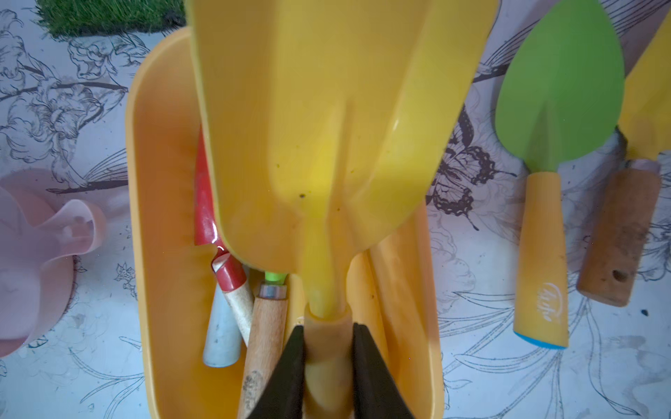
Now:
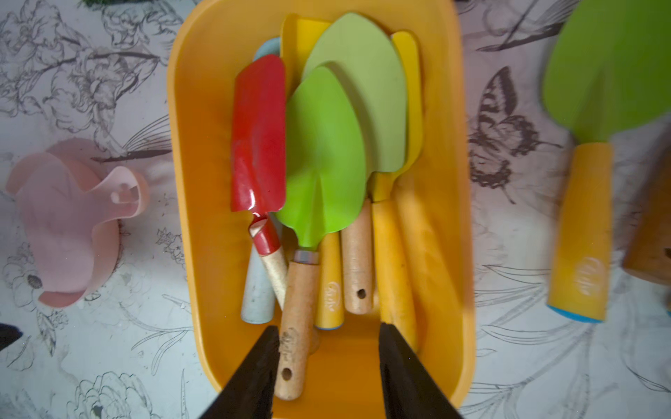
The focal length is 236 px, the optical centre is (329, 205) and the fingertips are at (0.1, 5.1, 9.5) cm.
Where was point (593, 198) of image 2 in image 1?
[545, 224]
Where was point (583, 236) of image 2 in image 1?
[540, 261]
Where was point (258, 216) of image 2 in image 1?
[222, 249]
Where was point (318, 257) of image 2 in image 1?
[286, 292]
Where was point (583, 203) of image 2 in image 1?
[538, 229]
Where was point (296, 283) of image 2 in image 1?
[261, 321]
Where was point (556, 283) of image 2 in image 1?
[520, 309]
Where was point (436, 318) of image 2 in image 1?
[407, 350]
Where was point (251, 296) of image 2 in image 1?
[214, 337]
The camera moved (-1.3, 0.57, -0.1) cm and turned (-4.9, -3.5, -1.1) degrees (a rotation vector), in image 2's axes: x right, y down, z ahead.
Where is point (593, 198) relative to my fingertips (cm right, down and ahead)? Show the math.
In image 1: (545, 224)
Lens distortion: small
Without the rotation = (545, 224) rotated by (4.9, 3.5, 1.1) degrees = (572, 209)
Parallax in x = 572 − 593 = -21 px
Pixels from centre = 572 − 329 = 243 px
Depth = (focal length × move right − pixels from centre × move ahead) ÷ parallax = (236 × (-1.3) − 243 × (-0.1)) ÷ (-21) = (-306.8 − (-24.3)) ÷ (-21) = -282.5 ÷ (-21) = 13.5 cm
Right of the camera = (x − centre x) × depth ÷ focal length = (593 − 329) × 13.5 ÷ 236 = 15.1 cm
Down from the camera = (y − centre y) × depth ÷ focal length = (198 − 205) × 13.5 ÷ 236 = -0.4 cm
Offset = (right, down, depth) − fingertips = (15.1, -0.4, 13.5) − (0.1, 5.1, 9.5) = (15.0, -5.5, 4.0) cm
If I closed now, would that point be between the fingertips? no
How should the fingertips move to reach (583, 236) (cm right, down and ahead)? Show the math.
In image 1: (540, 261)
Lens distortion: small
Without the rotation = (540, 261) rotated by (4.9, 3.5, 1.1) degrees = (562, 247)
Parallax in x = 562 − 583 = -21 px
Pixels from centre = 562 − 329 = 233 px
Depth = (focal length × move right − pixels from centre × move ahead) ÷ parallax = (236 × (-1.3) − 233 × (-0.1)) ÷ (-21) = (-306.8 − (-23.3)) ÷ (-21) = -283.5 ÷ (-21) = 13.5 cm
Right of the camera = (x − centre x) × depth ÷ focal length = (583 − 329) × 13.5 ÷ 236 = 14.5 cm
Down from the camera = (y − centre y) × depth ÷ focal length = (236 − 205) × 13.5 ÷ 236 = 1.8 cm
Offset = (right, down, depth) − fingertips = (14.5, 1.8, 13.5) − (0.1, 5.1, 9.5) = (14.4, -3.3, 4.0) cm
If I closed now, would that point be between the fingertips? no
